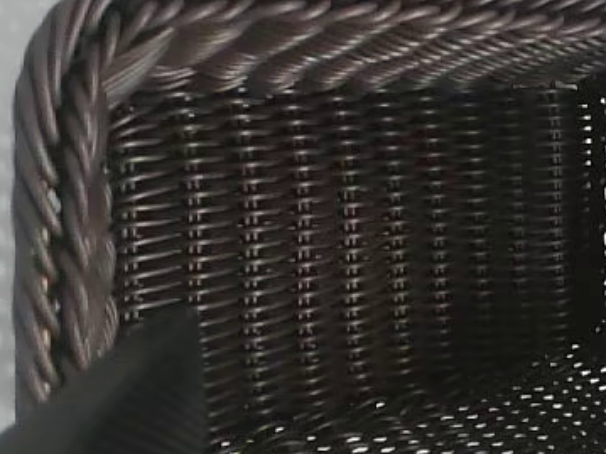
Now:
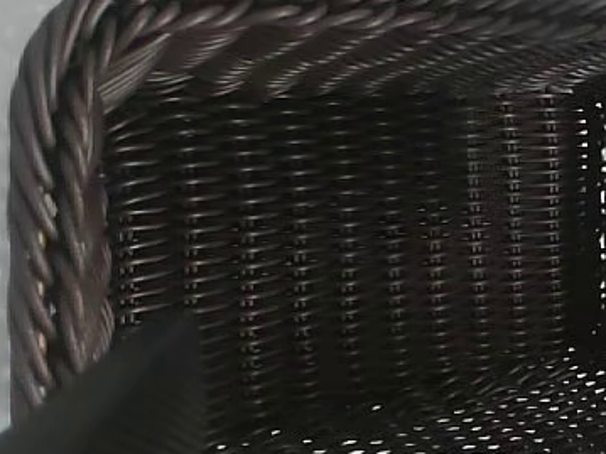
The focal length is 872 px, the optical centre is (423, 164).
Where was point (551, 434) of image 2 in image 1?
[555, 431]
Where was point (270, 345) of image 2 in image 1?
[275, 341]
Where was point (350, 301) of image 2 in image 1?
[354, 297]
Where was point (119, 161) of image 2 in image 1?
[123, 156]
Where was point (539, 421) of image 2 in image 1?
[543, 418]
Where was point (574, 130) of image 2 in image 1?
[578, 126]
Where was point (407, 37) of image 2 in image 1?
[412, 32]
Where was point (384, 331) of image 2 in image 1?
[387, 328]
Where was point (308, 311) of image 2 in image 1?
[312, 307]
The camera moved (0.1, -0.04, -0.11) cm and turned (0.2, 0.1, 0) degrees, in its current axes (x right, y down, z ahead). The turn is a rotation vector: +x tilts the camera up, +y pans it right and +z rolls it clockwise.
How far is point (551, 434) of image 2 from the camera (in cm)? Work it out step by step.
In image 1: (555, 431)
Lens distortion: small
Without the rotation = (555, 431) rotated by (-0.2, -0.1, 0) degrees = (554, 434)
Shift in x = 554 - 551 = 3 px, too small to triangulate
Depth by eye ≈ 32.6 cm
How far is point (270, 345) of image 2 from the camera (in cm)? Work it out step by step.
In image 1: (275, 341)
Lens distortion: small
Without the rotation = (275, 341) rotated by (-0.2, -0.1, 0) degrees = (273, 344)
Shift in x = 273 - 270 = 3 px, too small to triangulate
Depth by eye ≈ 30.5 cm
